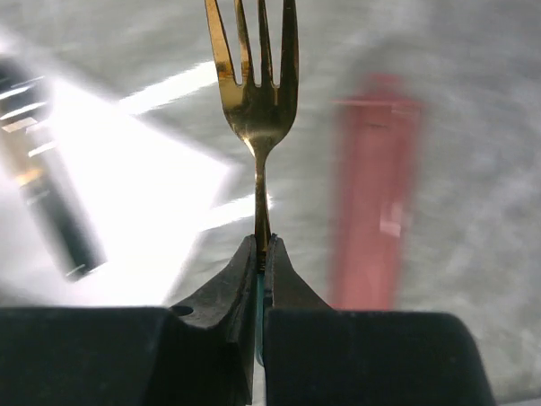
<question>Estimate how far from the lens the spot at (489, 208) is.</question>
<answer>I'd estimate 246 millimetres.</answer>
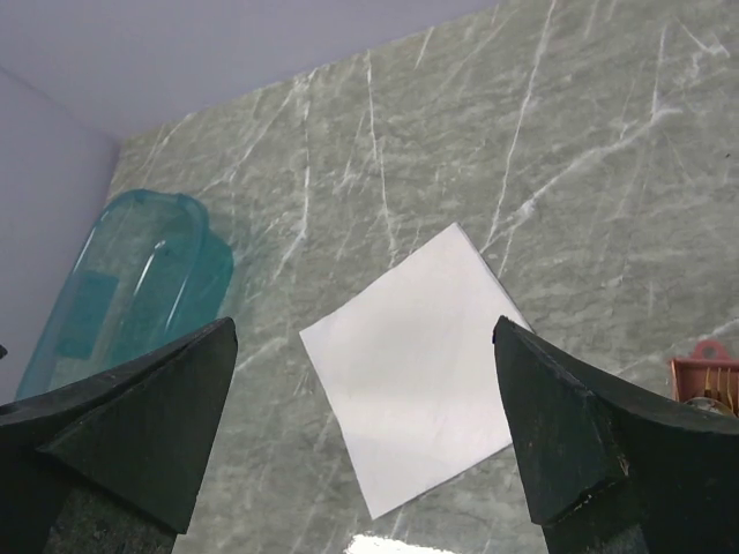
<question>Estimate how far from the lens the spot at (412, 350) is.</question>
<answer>I'd estimate 434 millimetres.</answer>
